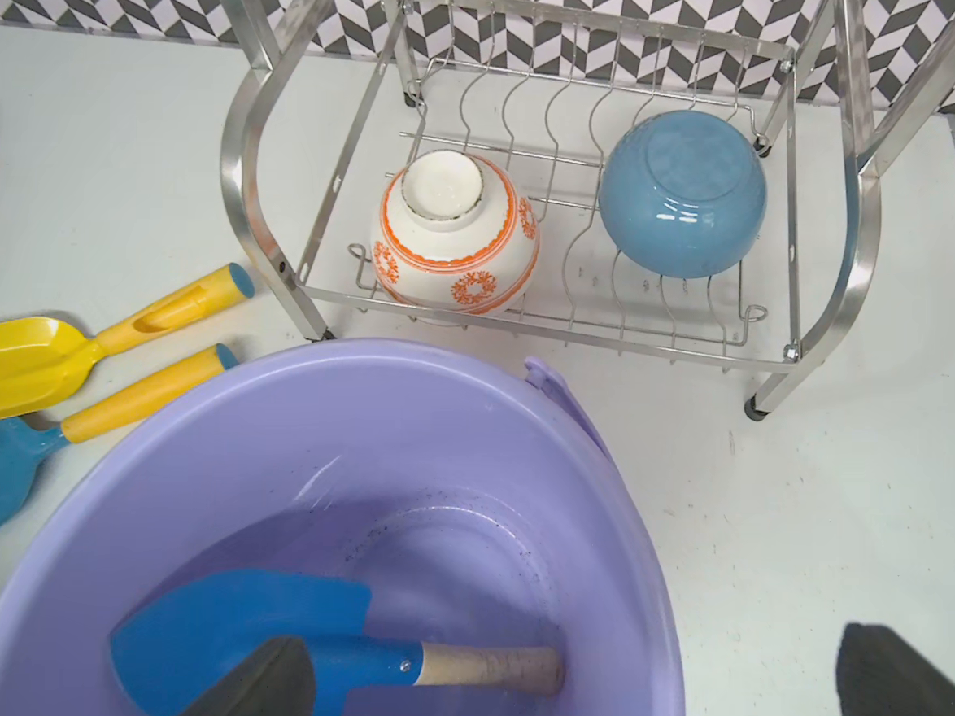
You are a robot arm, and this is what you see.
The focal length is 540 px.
I want to add a text label beside the light blue spade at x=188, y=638 on its side away from the gripper. Should it go to the left or right of the light blue spade? Return JSON.
Answer:
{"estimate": "left"}
Which way should the light blue spade be pushed to move it toward the middle of the photo, left or right? Return JSON.
Answer:
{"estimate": "right"}
For someone standing behind the camera and looking the same way, is the blue dish at x=682, y=190 to their left or right? Return JSON.
Answer:
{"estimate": "right"}
